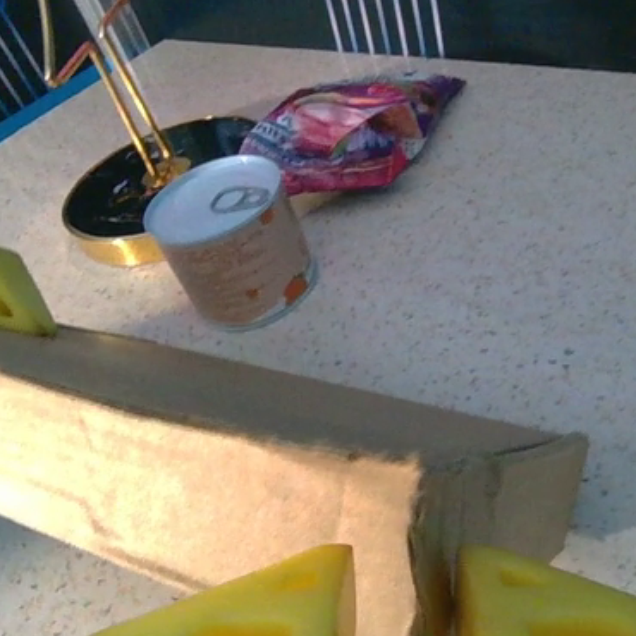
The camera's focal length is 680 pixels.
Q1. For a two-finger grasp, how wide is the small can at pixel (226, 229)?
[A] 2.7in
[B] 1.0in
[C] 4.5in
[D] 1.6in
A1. A

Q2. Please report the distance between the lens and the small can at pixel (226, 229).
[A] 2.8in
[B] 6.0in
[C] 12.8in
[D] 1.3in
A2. C

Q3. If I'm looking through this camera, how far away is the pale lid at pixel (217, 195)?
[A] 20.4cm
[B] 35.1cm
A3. B

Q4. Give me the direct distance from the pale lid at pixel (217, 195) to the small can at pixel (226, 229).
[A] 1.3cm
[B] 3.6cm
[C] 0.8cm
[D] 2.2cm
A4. B

